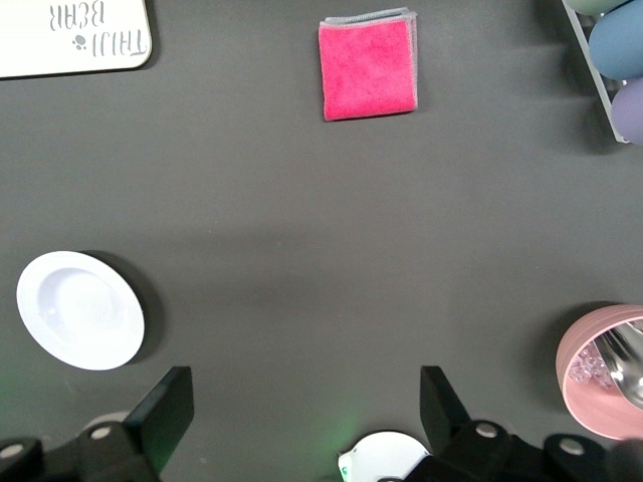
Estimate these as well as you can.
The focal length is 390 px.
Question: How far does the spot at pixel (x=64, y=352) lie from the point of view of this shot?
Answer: 67 cm.

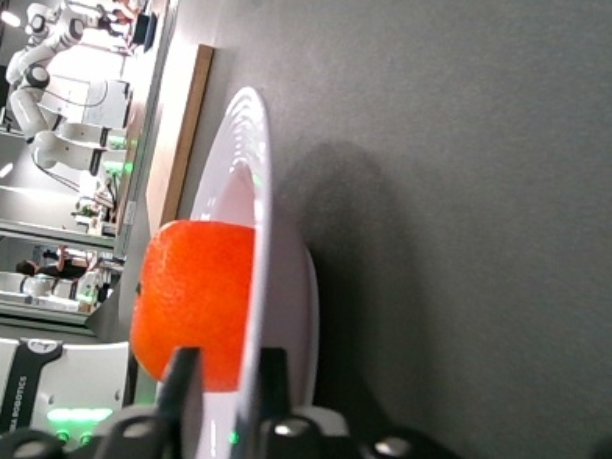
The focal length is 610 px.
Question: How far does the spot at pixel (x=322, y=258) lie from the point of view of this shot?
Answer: 23 cm.

